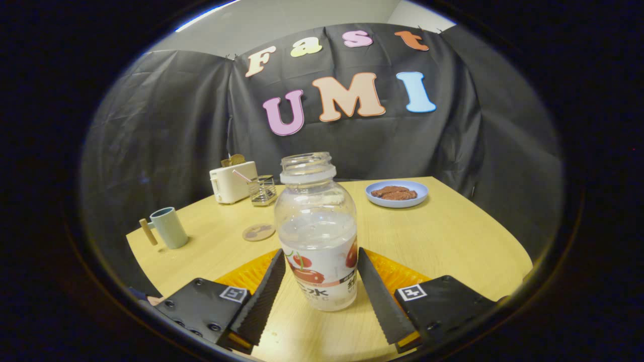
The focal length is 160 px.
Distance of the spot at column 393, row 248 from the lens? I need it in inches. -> Around 10 inches.
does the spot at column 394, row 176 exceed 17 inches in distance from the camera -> Yes
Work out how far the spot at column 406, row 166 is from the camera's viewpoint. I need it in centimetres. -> I'd estimate 74 centimetres.
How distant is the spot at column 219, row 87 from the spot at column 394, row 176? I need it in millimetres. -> Roughly 1561 millimetres.
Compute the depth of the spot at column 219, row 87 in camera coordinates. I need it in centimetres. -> Looks like 92 centimetres.
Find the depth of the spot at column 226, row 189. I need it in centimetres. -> About 56 centimetres.
